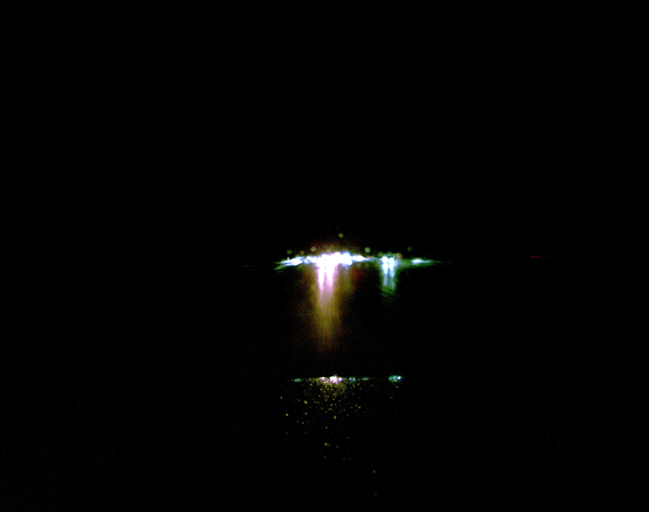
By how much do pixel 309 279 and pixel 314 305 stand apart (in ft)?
31.7

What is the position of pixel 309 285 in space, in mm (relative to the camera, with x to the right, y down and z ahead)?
(-897, 1729, 13586)

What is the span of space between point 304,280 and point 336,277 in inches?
116

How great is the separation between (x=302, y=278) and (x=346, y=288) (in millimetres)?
6944

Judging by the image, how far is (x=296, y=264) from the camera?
39255 millimetres

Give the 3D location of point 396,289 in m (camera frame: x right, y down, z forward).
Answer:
(3.33, 1.57, 10.68)

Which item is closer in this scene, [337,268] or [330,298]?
[330,298]

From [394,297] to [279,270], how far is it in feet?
73.6

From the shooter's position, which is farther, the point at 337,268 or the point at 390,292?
the point at 337,268

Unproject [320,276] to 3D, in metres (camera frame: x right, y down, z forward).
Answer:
(-0.36, 1.70, 19.37)

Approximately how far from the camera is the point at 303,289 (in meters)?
12.0

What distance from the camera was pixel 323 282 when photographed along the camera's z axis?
1496 cm

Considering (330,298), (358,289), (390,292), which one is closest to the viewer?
(330,298)

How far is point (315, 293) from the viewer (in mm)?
10553

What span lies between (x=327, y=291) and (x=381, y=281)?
4.85 meters

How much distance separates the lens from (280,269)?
31389mm

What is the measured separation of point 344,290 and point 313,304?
3.09m

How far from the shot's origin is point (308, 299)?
9225 millimetres

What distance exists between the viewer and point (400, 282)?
43.7ft

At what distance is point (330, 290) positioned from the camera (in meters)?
11.2

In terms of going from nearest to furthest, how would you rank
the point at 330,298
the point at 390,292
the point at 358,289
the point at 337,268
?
the point at 330,298 < the point at 390,292 < the point at 358,289 < the point at 337,268

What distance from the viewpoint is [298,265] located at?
39.4 m
